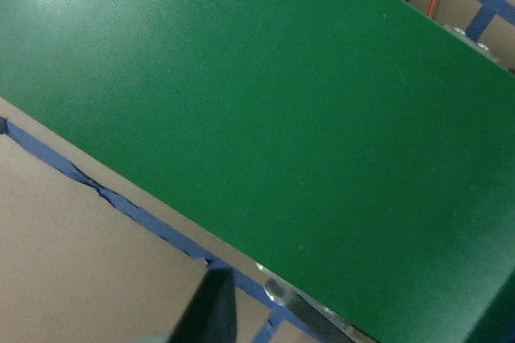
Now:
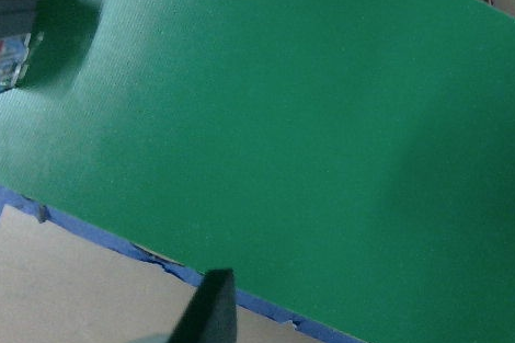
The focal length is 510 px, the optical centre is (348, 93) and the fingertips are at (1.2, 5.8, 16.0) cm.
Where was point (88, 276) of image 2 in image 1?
[29, 190]
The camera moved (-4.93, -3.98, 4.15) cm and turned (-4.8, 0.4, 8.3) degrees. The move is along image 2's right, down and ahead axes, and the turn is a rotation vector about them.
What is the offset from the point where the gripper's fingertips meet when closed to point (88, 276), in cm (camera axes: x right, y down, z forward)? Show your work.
In image 1: (29, 190)
Lens distortion: small
With the camera's turn undone = (29, 190) rotated by (4.8, -0.4, -8.3) degrees = (43, 191)
Disparity in y = 191 - 276 = -85 px
Pixels from centre = 191 - 93 = 98 px
Depth = (focal length × move down - pixels from centre × move ahead) / disparity = (510 × (-3.98) - 98 × 4.15) / (-85) = (-2029.8 - 406.7) / (-85) = -2436.5 / (-85) = 28.7 cm
Right of the camera = (x - centre x) × depth / focal length = (88 - 348) × 28.7 / 510 = -14.6 cm
Down from the camera = (y - centre y) × depth / focal length = (276 - 93) × 28.7 / 510 = 10.3 cm
From the fingertips = (right, down, depth) - fingertips = (-14.6, 10.3, 28.7) - (1.2, 5.8, 16.0) = (-15.8, 4.5, 12.7) cm
Is that point where the fingertips would close? no
